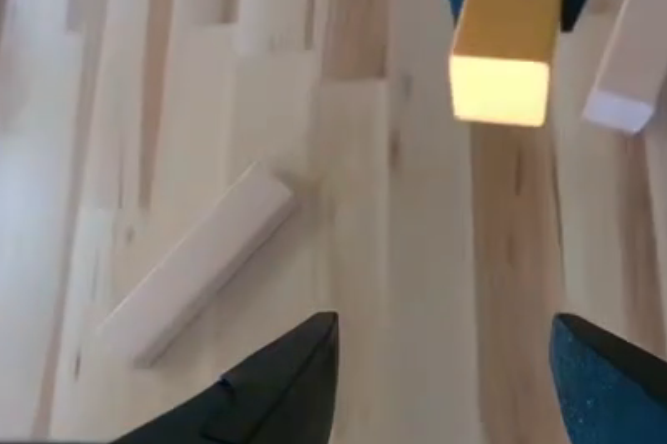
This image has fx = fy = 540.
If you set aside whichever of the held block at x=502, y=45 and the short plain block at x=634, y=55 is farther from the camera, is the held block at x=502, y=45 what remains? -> yes
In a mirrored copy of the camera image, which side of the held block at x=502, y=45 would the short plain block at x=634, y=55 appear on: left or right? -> left
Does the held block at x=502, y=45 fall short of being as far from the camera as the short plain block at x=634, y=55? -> yes
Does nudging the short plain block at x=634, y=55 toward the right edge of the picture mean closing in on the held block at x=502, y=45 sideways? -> no
